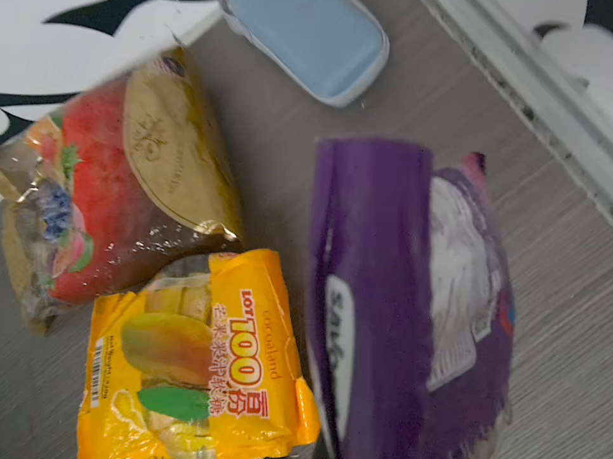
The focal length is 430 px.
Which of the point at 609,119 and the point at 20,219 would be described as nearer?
the point at 609,119

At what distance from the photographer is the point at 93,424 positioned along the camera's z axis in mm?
345

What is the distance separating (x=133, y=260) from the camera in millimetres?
369

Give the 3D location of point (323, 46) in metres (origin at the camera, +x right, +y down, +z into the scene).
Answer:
(0.016, -0.143, 0.351)

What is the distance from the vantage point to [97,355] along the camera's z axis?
363mm

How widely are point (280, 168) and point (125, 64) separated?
9.66 inches

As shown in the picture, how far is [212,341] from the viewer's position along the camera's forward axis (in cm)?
32.3

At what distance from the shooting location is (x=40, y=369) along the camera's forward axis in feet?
1.509

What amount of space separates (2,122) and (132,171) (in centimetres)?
23.9

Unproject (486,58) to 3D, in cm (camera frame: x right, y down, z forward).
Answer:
(15.8, -14.1, 34.8)

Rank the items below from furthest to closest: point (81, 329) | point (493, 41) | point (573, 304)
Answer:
1. point (81, 329)
2. point (493, 41)
3. point (573, 304)

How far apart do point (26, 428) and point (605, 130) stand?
57.0cm

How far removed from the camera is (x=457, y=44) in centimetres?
34.3

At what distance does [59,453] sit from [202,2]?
1.433 ft

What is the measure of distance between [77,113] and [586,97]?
1.436 feet

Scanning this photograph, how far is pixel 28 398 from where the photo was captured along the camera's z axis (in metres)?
0.457

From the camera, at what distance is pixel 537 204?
292 millimetres

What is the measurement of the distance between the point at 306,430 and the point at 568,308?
195 millimetres

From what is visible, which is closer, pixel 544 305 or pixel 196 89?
pixel 544 305

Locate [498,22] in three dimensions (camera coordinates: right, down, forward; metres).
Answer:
(0.183, -0.185, 0.374)

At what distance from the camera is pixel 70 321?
457 mm

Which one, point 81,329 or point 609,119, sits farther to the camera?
point 81,329

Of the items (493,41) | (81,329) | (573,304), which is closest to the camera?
(573,304)
